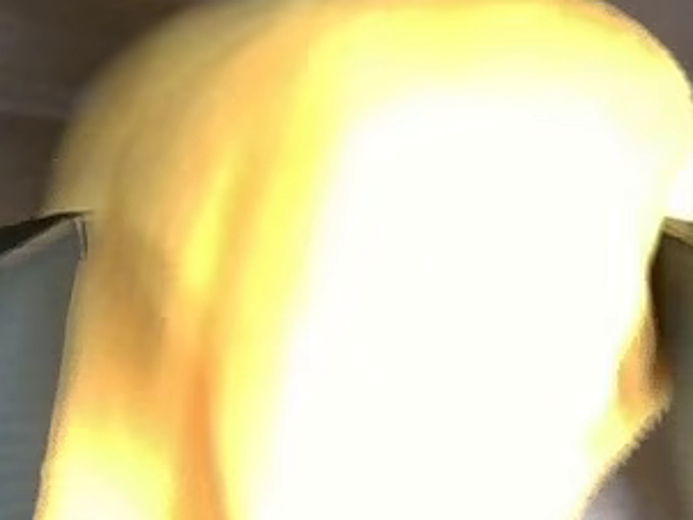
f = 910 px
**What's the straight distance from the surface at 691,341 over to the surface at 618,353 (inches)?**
0.3 in.

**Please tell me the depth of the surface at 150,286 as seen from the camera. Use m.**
0.101 m.

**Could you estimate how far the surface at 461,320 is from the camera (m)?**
0.088 m.

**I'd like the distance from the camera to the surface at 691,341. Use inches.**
3.6 in.

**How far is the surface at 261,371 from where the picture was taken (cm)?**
8.7 cm.

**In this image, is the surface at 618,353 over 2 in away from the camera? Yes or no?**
Yes.

